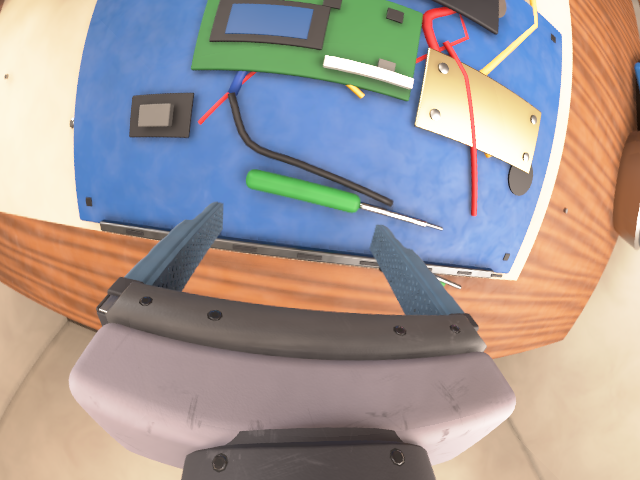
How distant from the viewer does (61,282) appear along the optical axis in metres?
0.376

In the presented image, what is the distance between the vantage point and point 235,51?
0.229 meters

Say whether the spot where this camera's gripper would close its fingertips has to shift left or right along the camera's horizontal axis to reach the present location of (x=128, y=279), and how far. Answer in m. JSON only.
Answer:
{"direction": "left", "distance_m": 0.062}

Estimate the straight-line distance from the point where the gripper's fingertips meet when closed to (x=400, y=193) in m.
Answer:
0.189

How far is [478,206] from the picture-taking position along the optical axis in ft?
1.151

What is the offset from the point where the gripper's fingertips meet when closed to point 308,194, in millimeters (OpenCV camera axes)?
(3, -44, 96)

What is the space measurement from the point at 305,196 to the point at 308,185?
14 mm

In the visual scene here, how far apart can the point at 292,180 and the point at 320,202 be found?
0.145 feet

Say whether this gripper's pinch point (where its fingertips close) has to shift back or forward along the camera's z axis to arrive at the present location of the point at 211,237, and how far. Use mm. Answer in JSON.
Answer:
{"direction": "back", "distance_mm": 38}

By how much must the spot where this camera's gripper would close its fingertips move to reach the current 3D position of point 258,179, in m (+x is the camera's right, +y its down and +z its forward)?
(-0.057, -0.062, 0.083)

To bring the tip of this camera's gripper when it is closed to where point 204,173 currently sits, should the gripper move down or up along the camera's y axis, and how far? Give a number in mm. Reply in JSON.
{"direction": "up", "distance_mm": 77}

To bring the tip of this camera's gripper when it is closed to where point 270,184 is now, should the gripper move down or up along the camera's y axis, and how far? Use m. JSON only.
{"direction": "up", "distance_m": 0.056}

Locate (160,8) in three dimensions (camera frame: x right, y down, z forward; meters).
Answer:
(-0.221, -0.320, 0.187)

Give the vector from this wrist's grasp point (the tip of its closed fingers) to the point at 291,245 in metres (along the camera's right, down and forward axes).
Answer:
(-0.022, 0.019, 0.138)

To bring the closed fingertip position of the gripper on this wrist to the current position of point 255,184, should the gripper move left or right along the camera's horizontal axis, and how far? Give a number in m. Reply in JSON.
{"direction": "left", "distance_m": 0.061}

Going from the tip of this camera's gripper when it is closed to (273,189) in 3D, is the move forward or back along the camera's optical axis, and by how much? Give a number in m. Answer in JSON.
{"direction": "forward", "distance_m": 0.090}

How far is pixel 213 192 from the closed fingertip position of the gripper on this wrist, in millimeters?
172

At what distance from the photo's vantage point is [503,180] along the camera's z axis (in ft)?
1.097

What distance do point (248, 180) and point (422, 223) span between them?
24.5cm

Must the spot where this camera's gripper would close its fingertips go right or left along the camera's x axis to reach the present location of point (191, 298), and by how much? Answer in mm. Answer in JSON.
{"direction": "left", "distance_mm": 24}
